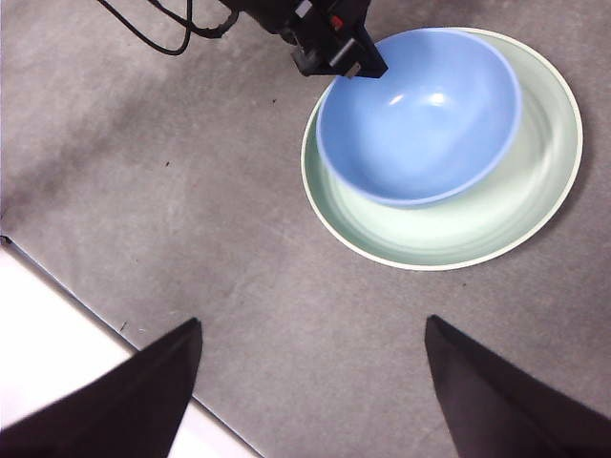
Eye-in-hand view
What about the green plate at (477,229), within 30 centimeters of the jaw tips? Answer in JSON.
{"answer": true}

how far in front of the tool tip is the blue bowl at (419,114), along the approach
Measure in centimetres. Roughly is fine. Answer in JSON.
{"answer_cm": 27}

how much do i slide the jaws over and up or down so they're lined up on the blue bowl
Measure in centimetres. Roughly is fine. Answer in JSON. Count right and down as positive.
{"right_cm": 9, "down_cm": -3}

